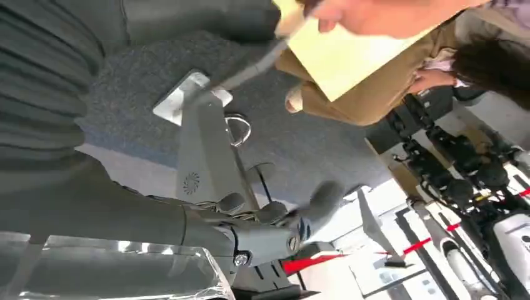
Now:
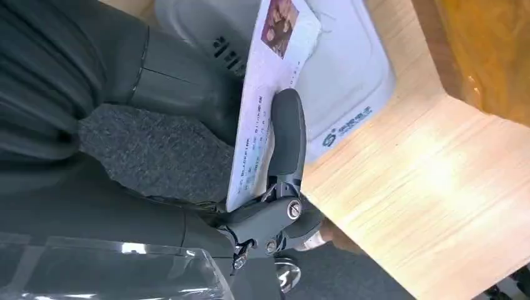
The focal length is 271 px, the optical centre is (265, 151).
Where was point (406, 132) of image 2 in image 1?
out of view
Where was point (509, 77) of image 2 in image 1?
out of view
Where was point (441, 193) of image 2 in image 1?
out of view
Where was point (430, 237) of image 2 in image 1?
out of view
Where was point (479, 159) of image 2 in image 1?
out of view
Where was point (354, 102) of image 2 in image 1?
out of view
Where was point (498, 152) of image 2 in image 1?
out of view
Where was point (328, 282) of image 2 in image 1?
[276, 139]
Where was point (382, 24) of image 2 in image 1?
out of view
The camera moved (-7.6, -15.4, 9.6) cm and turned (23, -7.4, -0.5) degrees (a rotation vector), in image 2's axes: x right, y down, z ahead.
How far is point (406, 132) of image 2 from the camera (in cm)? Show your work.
Same point in image 1: out of view, so can't triangulate
Estimated depth ≈ 21.8 cm
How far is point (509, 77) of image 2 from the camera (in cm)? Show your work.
Same point in image 1: out of view, so can't triangulate
Estimated depth ≈ 14.0 cm
